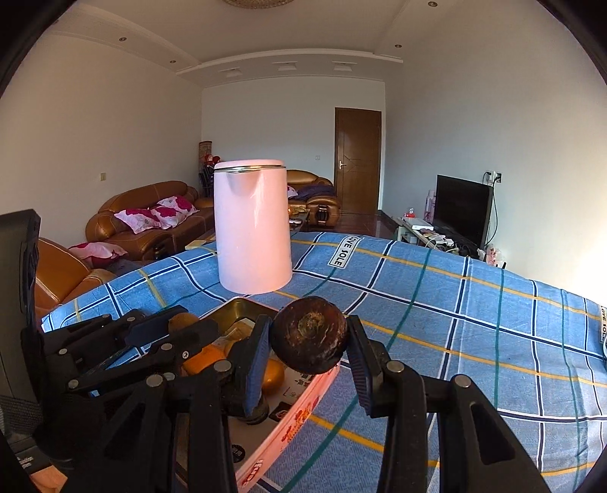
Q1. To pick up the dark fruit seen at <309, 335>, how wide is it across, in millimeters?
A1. roughly 36 mm

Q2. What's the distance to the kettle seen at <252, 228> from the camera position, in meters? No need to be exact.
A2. About 0.35 m.

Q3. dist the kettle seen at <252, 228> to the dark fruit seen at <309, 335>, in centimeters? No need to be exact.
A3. Best guess: 27 cm.

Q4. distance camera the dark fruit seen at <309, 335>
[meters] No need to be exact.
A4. The dark fruit seen at <309, 335> sits about 0.10 m away.

